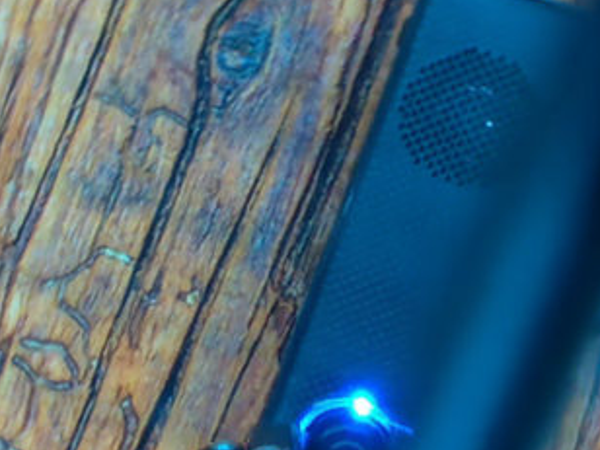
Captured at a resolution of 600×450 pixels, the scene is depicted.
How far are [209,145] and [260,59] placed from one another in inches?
1.47

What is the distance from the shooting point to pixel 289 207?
13.10 inches

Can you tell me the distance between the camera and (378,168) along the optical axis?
27.7 centimetres

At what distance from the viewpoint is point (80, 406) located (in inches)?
13.42

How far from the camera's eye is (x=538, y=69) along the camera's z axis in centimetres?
27.0

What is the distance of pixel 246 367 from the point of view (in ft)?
1.104

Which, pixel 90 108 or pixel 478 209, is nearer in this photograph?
pixel 478 209

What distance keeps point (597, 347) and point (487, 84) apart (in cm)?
11.9

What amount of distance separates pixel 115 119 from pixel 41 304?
0.247 feet

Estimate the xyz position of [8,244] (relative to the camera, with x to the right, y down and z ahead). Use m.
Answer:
(-0.109, 0.007, 0.339)

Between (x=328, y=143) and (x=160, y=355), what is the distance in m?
0.102

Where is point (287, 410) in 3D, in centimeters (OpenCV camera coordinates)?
(-0.4, 5.9, 28.2)

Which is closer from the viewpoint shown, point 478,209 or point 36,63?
point 478,209

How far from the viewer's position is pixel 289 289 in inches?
13.15

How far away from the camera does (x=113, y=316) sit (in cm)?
33.8

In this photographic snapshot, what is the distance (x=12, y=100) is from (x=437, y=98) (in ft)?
0.534

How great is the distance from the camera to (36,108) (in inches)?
13.21

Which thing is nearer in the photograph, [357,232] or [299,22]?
[357,232]

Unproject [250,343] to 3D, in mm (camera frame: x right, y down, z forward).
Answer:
(-19, 45, 336)

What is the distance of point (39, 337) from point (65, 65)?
10.3cm

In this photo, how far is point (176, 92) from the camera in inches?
13.08
